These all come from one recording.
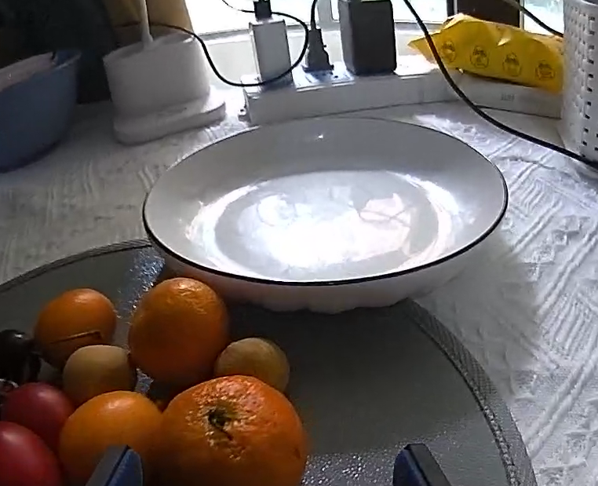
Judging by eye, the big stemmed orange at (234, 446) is 11.3 cm from the camera.
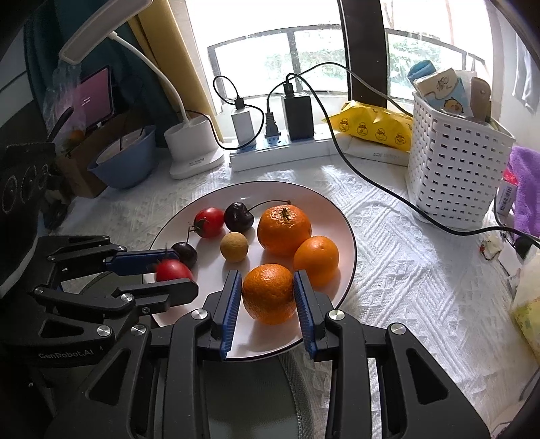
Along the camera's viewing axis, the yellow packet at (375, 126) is 23.2 cm out.
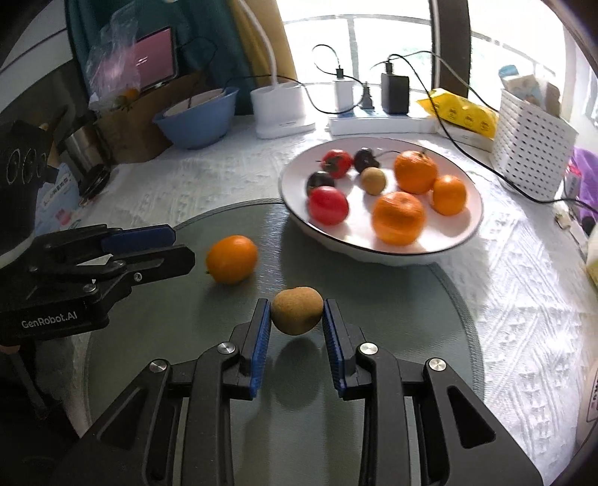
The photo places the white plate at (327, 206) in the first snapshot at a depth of 25.5 cm.
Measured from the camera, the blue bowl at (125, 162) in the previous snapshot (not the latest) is 29.2 cm away.
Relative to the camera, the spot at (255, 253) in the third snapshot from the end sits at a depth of 22.5 cm.
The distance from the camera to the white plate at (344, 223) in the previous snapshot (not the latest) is 15.8 cm.
